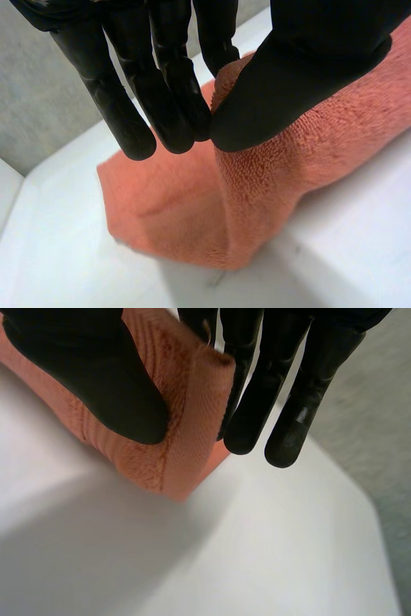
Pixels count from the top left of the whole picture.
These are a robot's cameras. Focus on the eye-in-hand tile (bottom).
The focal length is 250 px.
the point at x=283, y=538 distance from viewpoint	26.7 cm
the point at x=212, y=554 depth estimate	19.7 cm
d_depth(the point at x=117, y=513, the point at x=79, y=545)	2.4 cm
Distance (the point at x=117, y=513, the point at x=283, y=518)	19.8 cm
sensor-to-point at x=283, y=518 distance	29.2 cm
the point at x=365, y=498 compared to the point at x=332, y=558, nearer	The point at x=332, y=558
straight-line distance the point at x=79, y=545 to the point at x=212, y=554	9.8 cm
